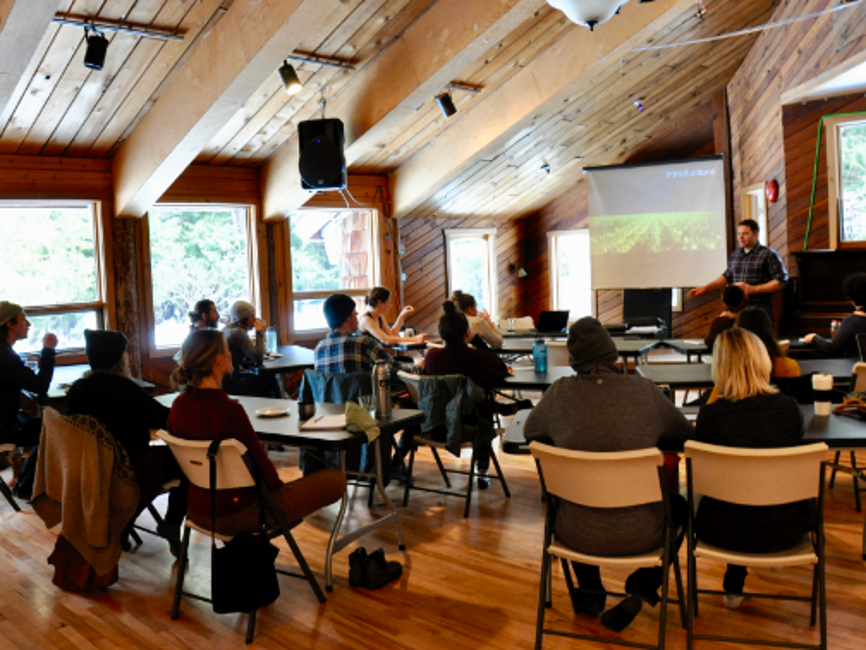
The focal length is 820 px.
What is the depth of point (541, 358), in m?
5.09
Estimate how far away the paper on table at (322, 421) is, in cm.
370.7
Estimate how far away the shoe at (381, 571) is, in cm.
366.3
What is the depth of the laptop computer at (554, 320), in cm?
873.4
